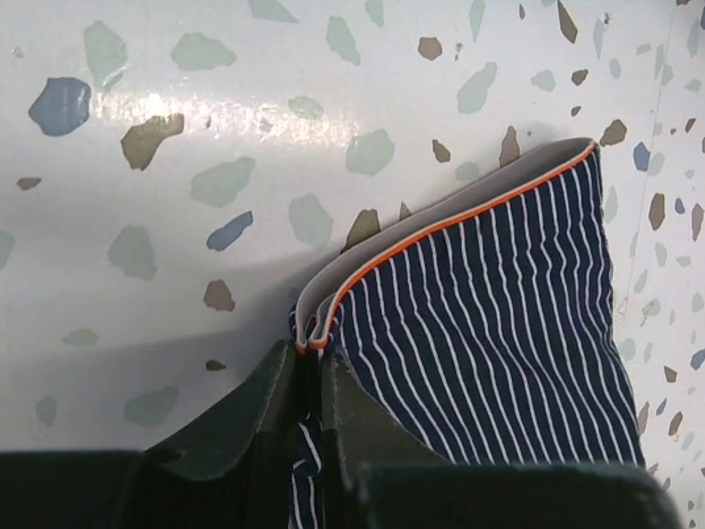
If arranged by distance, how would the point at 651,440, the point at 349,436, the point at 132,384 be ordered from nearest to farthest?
1. the point at 349,436
2. the point at 132,384
3. the point at 651,440

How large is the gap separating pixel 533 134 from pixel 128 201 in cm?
15.7

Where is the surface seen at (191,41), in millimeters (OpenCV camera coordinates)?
(-44, -60, 137)

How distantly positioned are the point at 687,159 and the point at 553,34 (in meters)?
0.121

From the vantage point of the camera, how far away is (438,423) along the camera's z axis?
18.9 centimetres

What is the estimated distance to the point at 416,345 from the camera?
18.2 cm

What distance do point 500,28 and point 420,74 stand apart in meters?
0.042

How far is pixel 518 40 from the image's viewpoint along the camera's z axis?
197 mm

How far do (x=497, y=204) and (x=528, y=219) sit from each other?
0.66 inches

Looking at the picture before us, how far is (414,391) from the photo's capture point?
0.183 meters

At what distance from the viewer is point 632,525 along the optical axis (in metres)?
0.031

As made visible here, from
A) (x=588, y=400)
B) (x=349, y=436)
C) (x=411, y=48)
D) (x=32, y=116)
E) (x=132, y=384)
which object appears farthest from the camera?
(x=588, y=400)

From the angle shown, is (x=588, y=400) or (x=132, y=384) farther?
(x=588, y=400)

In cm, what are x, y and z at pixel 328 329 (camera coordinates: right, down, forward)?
(-0.7, 1.8, 14.0)

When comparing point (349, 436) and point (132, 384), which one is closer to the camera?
point (349, 436)

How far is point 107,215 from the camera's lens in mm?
134

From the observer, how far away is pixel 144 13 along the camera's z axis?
0.131 metres

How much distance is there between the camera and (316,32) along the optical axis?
6.11 inches

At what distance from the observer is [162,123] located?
137 millimetres

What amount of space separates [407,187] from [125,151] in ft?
0.305

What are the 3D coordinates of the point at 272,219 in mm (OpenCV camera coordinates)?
(-25, -14, 158)

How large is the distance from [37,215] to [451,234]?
128mm

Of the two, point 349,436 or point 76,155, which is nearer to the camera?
point 349,436
